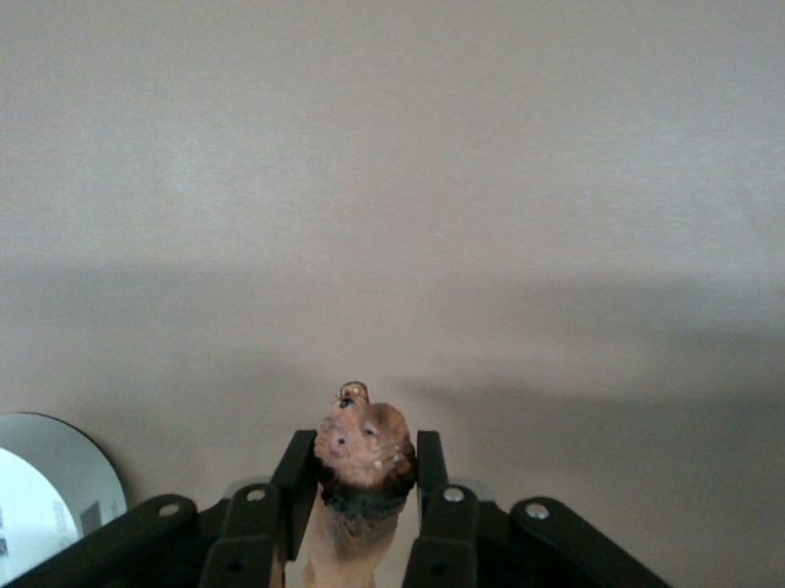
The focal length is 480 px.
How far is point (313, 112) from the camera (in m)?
0.24
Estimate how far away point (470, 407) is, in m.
0.25
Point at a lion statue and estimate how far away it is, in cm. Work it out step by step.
Location: (363, 452)
Edge pixels: (318, 483), (409, 492)
Apparent size = sqrt((409 - 318)^2 + (492 - 483)^2) = 91 px
Real size ≈ 2.7 cm
Depth = focal length * real size / apparent size = 480 * 2.7 / 91 = 14.2 cm
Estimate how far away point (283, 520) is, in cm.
11.5
